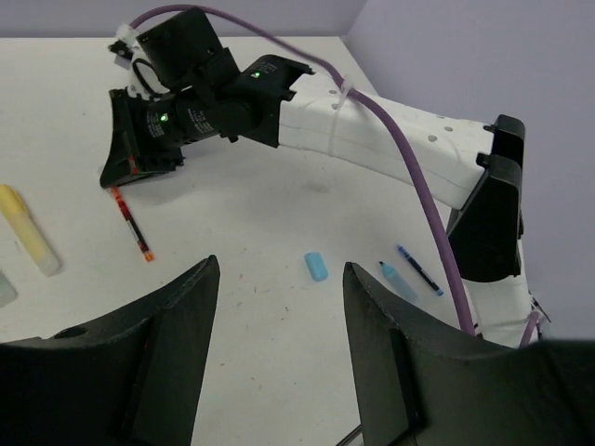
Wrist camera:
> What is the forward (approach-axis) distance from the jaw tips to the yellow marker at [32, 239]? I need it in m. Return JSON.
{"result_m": 0.162}
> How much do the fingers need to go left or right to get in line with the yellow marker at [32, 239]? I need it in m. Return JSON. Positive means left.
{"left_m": 0.295}
